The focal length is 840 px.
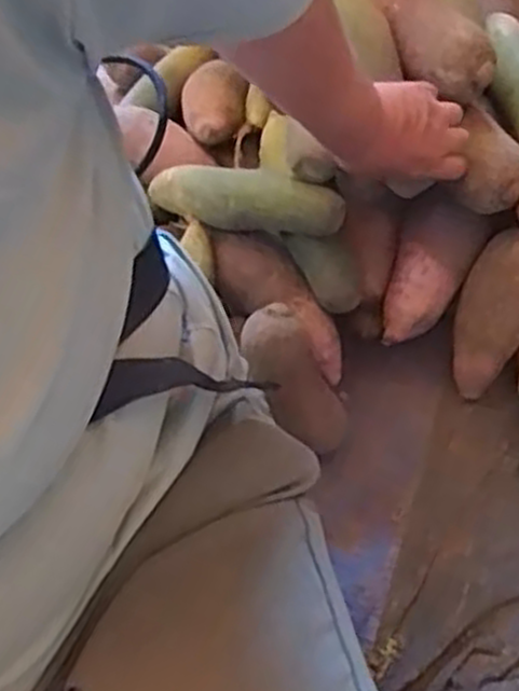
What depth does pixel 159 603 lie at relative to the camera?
0.358 metres

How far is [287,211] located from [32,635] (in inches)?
18.29

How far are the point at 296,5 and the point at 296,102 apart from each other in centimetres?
19.3

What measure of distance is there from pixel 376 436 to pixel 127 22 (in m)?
0.577

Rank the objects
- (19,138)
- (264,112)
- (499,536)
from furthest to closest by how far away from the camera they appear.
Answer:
1. (264,112)
2. (499,536)
3. (19,138)

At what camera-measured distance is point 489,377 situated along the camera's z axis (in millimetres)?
778

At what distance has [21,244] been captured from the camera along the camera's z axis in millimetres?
244

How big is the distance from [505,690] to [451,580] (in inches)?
3.82

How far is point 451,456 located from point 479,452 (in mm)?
26

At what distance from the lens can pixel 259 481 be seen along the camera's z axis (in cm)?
40.4

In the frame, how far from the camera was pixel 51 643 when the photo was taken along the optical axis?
346mm

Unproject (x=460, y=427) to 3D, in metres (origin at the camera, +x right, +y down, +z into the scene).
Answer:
(0.191, 0.078, 0.786)

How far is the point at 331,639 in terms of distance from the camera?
1.168 ft

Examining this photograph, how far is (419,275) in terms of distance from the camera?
0.752 meters

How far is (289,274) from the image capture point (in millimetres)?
764

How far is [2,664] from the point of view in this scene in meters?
0.330

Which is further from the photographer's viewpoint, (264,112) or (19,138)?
(264,112)

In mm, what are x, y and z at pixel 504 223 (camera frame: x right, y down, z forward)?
(225, -112, 754)

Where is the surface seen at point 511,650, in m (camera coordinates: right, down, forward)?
(0.209, 0.253, 0.681)

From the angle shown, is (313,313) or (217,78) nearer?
(313,313)

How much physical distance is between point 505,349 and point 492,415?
0.214ft

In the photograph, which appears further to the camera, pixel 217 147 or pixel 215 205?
pixel 217 147

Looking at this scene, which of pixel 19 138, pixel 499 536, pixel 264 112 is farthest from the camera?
pixel 264 112
